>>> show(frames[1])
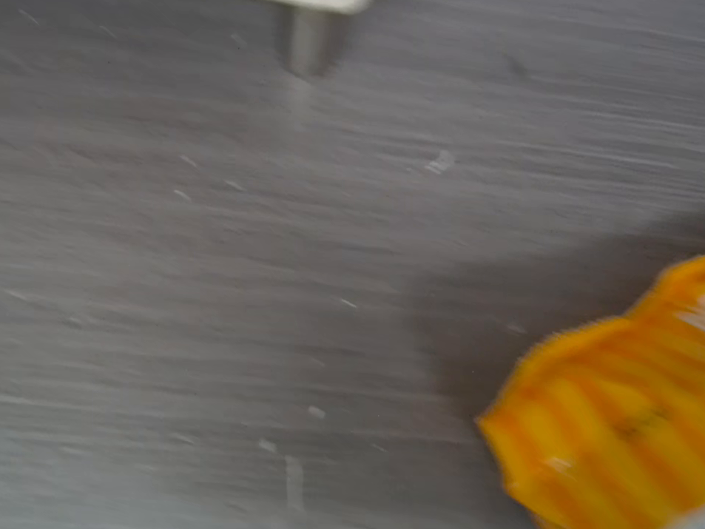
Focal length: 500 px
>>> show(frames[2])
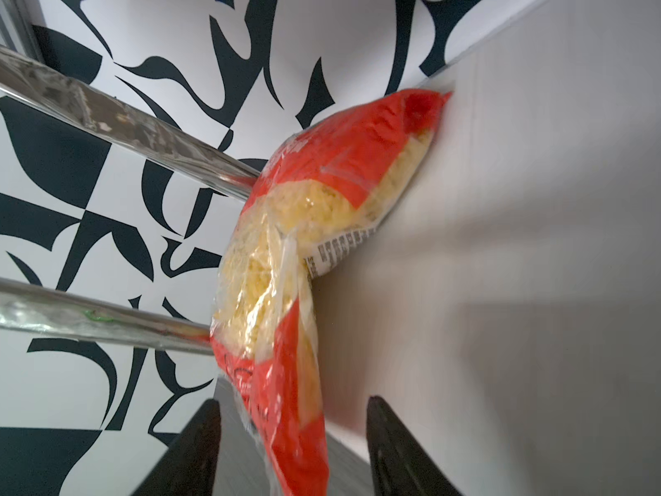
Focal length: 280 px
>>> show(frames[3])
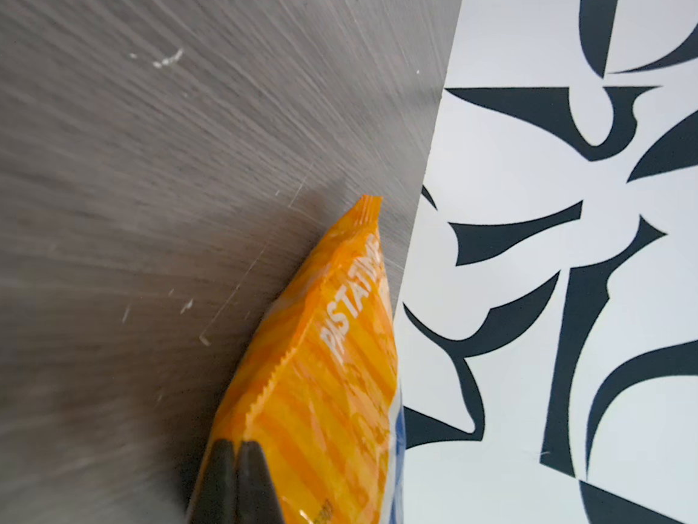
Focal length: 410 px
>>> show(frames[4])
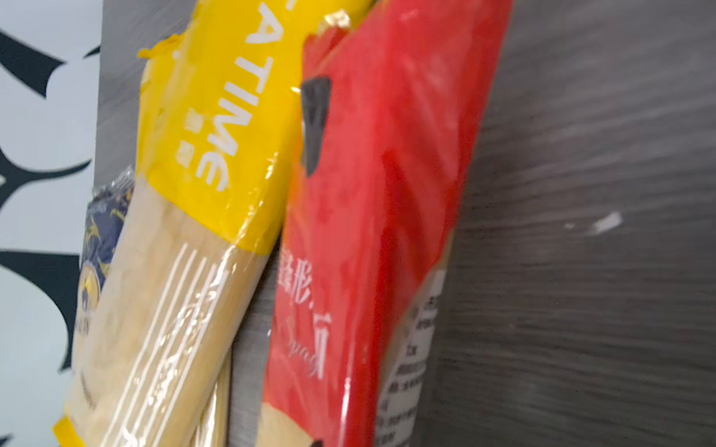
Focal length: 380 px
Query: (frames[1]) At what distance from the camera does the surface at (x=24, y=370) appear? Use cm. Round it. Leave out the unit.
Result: 17
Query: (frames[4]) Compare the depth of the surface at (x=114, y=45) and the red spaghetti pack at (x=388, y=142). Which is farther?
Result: surface at (x=114, y=45)
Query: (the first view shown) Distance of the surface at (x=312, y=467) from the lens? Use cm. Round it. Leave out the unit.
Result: 17
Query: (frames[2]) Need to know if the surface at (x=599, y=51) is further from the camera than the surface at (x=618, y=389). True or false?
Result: True
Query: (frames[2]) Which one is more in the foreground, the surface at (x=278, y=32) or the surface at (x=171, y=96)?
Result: surface at (x=278, y=32)
